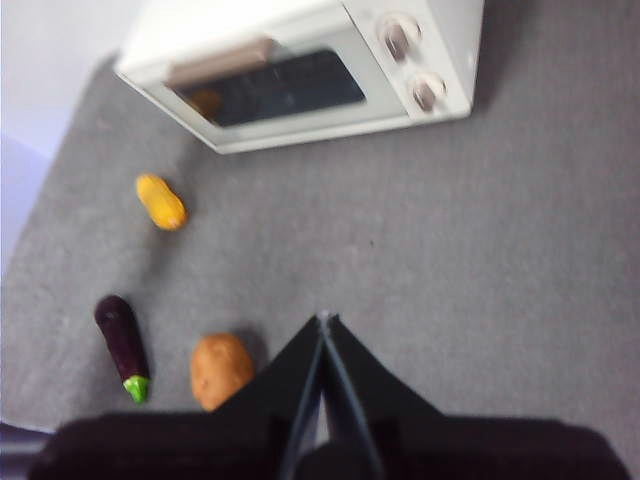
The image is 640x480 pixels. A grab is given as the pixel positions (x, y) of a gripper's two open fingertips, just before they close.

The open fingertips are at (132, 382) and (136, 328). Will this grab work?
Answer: No

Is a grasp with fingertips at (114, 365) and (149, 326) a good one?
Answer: Yes

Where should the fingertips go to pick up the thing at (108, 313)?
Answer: [[117, 376], [152, 333]]

